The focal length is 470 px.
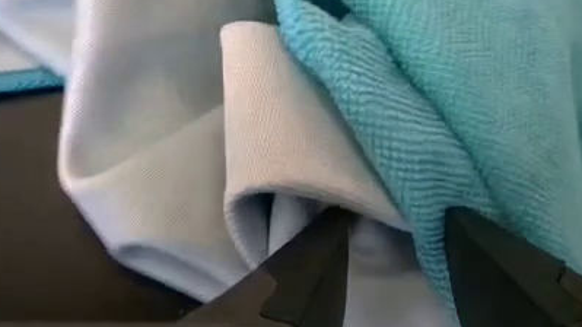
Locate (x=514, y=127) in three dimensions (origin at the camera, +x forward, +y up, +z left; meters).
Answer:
(0.103, 0.008, -0.051)

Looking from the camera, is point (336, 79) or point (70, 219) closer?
point (336, 79)

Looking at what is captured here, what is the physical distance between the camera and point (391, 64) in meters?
0.100

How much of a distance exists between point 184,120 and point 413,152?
5.5 centimetres

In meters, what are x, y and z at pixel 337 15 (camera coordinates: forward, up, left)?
(0.108, 0.034, -0.011)

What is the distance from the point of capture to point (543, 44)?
0.119 m

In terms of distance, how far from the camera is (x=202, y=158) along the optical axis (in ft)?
0.368

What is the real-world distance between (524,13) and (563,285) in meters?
0.085

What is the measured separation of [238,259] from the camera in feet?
0.362

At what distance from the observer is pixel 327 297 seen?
0.246ft

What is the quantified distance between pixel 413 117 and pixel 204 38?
0.056m

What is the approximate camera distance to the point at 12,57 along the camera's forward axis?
126mm

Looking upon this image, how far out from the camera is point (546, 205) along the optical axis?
0.338ft

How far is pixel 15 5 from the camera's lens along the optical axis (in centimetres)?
11.9

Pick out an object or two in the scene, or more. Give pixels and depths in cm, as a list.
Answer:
- teal towel (498, 37): 11.0 cm

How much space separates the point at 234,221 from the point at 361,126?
3.2 centimetres

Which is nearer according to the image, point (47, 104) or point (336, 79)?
point (336, 79)
